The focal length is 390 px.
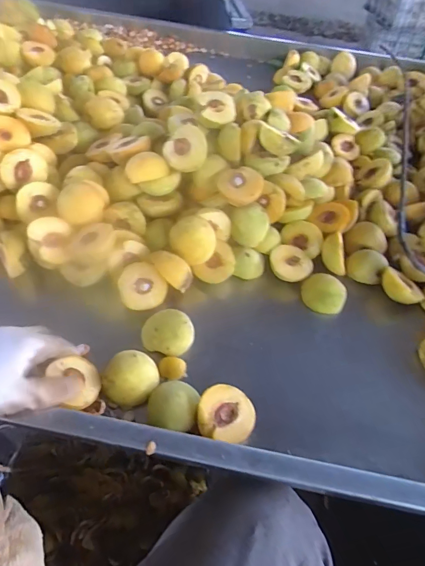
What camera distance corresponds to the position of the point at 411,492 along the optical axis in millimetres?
348

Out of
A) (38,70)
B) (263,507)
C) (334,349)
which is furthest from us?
(38,70)

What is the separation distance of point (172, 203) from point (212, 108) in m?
0.15

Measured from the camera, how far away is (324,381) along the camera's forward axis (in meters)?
0.47

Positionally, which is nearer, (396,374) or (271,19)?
(396,374)

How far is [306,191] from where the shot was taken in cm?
58.5

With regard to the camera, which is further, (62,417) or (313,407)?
(313,407)

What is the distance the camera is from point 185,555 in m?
0.33

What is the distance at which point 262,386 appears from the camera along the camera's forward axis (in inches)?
18.03

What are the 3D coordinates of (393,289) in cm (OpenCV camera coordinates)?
(24.5, 0.9, 53.6)

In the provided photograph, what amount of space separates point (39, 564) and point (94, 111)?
611 millimetres

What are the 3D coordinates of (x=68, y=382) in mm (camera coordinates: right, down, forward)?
(-139, 95, 379)

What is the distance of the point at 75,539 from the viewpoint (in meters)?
0.55

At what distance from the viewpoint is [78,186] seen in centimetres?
52.8

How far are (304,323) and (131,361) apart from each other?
9.07 inches

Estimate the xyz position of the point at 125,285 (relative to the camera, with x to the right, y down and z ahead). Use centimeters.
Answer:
(-10.9, 0.3, 49.3)

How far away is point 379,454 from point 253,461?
154 millimetres

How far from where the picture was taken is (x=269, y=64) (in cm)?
105.9

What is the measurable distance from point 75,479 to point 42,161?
48.1 centimetres

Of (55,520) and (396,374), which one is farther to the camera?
(55,520)

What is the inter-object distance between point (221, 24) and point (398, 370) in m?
1.10

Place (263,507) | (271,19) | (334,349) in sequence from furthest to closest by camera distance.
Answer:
(271,19), (334,349), (263,507)

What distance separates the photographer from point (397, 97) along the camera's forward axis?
2.951 ft
